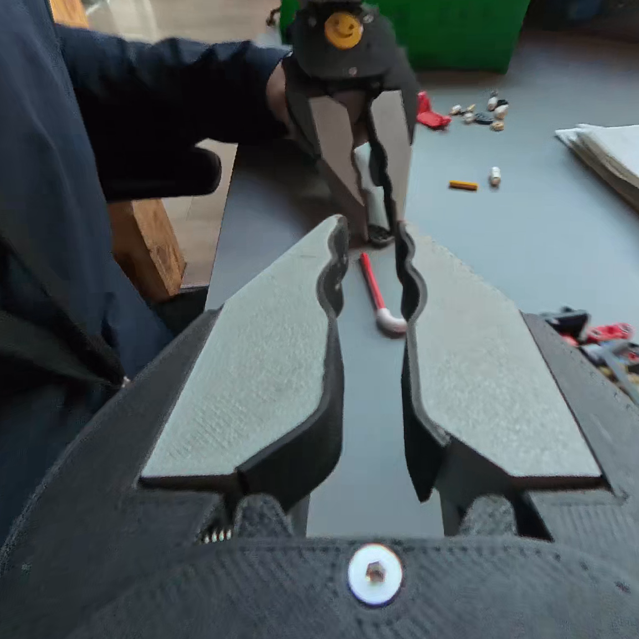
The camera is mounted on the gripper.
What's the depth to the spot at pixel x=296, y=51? 281 mm
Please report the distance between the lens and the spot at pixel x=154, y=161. 413 mm
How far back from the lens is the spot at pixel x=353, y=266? 295 mm
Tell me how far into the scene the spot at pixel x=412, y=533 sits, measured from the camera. 189 mm
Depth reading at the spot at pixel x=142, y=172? 411 mm
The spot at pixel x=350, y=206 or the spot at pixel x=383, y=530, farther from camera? The spot at pixel x=350, y=206
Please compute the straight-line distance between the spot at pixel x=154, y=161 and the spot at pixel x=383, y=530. 365 mm
